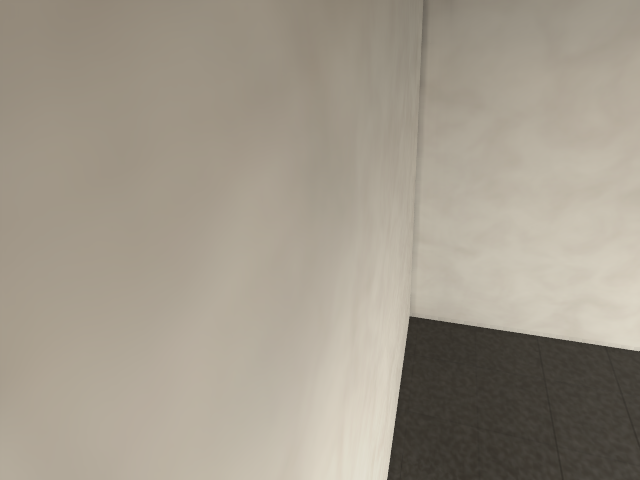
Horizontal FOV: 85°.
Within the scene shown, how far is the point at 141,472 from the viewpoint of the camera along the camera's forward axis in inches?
10.02

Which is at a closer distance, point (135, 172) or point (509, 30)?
point (135, 172)

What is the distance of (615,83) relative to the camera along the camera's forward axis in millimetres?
2092

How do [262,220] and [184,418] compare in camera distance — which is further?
[262,220]

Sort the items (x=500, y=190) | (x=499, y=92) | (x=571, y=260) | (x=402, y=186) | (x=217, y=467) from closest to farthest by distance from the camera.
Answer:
1. (x=217, y=467)
2. (x=402, y=186)
3. (x=499, y=92)
4. (x=500, y=190)
5. (x=571, y=260)

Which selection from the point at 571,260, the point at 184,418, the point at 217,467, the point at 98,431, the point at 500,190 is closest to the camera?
the point at 98,431

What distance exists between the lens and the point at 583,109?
222.6 cm

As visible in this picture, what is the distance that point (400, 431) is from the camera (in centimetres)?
310.9

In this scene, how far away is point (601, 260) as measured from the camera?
9.412 ft

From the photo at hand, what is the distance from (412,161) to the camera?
2416 millimetres

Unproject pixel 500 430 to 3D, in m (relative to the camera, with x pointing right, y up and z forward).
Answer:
(1.568, -1.655, 3.007)

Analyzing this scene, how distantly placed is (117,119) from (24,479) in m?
0.201

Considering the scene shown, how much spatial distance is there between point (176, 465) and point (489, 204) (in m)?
3.005

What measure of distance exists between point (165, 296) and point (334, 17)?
1.757ft

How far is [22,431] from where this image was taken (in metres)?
0.175

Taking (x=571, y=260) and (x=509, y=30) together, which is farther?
(x=571, y=260)

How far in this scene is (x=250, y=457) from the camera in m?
0.423

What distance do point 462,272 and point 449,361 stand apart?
3.102 feet

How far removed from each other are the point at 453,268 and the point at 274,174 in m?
3.290

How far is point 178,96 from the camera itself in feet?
0.841

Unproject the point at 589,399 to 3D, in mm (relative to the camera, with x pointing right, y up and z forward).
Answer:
(2413, -1428, 3099)

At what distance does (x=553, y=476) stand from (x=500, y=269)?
1.667m

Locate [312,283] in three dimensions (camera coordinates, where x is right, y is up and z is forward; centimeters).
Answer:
(-1.3, -7.4, 58.8)
